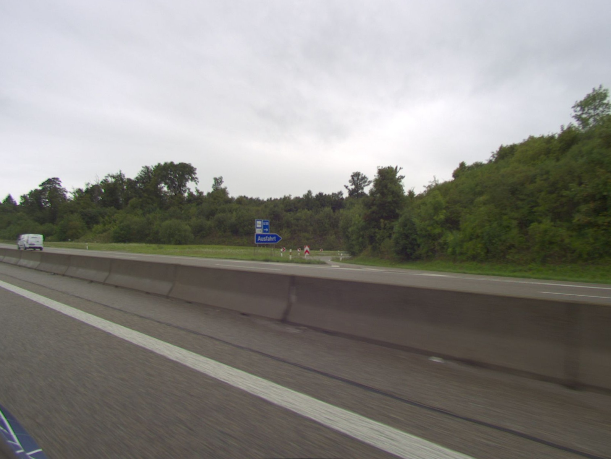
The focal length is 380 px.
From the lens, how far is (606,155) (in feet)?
76.7

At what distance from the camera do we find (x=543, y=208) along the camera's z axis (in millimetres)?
27355

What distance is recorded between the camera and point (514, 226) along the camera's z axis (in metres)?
26.4

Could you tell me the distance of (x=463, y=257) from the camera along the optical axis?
99.3 feet

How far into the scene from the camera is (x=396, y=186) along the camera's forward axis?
45.7 meters

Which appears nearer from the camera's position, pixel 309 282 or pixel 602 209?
pixel 309 282

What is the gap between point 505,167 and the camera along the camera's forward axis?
3706cm

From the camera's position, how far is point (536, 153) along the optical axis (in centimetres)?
3609

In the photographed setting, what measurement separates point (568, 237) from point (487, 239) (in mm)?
5262

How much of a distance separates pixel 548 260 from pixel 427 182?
23.3 m

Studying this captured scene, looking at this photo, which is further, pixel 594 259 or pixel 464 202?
pixel 464 202

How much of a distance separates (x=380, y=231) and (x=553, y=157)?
58.1 ft

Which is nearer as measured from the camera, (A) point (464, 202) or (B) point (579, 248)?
(B) point (579, 248)

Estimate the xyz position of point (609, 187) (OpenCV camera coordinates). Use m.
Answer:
(18.15, -2.43, 22.68)

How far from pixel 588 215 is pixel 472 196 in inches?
456

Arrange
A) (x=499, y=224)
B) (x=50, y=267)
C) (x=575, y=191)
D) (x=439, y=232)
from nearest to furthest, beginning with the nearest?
(x=50, y=267) → (x=575, y=191) → (x=499, y=224) → (x=439, y=232)

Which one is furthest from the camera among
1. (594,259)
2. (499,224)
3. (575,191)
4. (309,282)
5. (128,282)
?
(499,224)

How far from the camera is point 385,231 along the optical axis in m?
43.5

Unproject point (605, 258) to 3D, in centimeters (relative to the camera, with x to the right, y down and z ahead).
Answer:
(1795, 166, 2276)

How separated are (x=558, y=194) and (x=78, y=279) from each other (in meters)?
30.3

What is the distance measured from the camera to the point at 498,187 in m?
31.7

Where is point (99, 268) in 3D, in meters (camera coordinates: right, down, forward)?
(-6.69, 1.23, 12.38)

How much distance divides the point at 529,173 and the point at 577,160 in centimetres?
375
